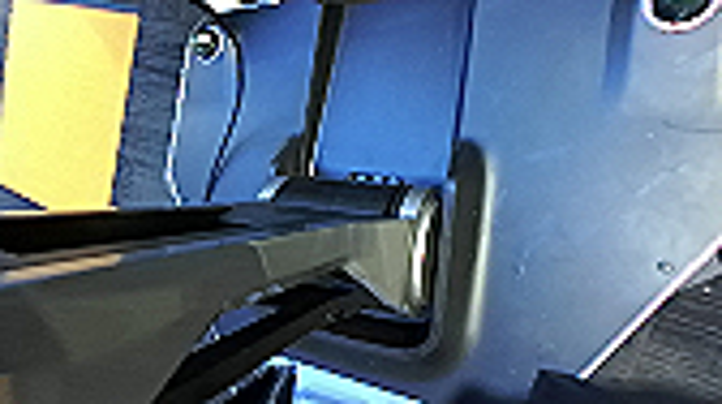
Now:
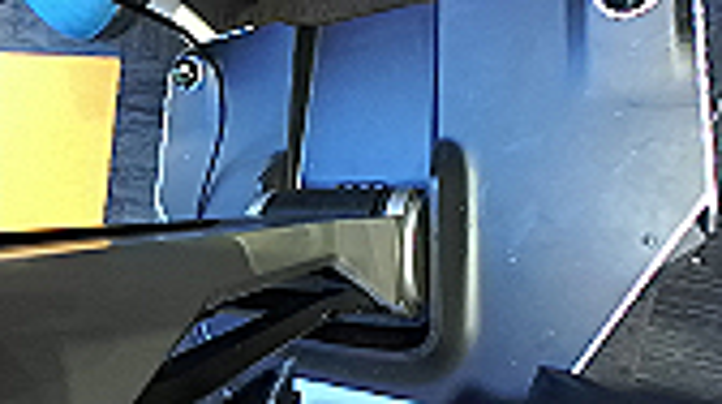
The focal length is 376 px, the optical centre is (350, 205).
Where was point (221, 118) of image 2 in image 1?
[238, 92]
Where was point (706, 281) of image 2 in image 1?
[710, 303]
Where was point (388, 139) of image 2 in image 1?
[408, 133]
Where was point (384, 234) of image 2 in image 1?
[395, 238]
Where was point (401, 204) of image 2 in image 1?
[416, 205]
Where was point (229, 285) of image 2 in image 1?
[242, 292]
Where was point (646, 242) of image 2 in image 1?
[661, 268]
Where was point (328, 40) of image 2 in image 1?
[355, 21]
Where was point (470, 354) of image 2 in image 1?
[470, 359]
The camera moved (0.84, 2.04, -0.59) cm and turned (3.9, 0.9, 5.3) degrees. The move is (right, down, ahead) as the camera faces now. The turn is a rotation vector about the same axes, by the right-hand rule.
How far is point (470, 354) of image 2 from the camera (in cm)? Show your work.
Same point in image 1: (470, 359)
Lens distortion: small
With the camera's turn undone = (470, 359) rotated by (-3.9, -0.9, -5.3) degrees = (482, 377)
Shift in y = 377 - 354 = 23 px
Pixels from centre = 377 - 205 = 172 px
Depth = (focal length × move down - pixels from centre × move ahead) / shift = (376 × 2.04 - 172 × (-0.59)) / 23 = (767.04 - (-101.48)) / 23 = 868.52 / 23 = 37.8 cm
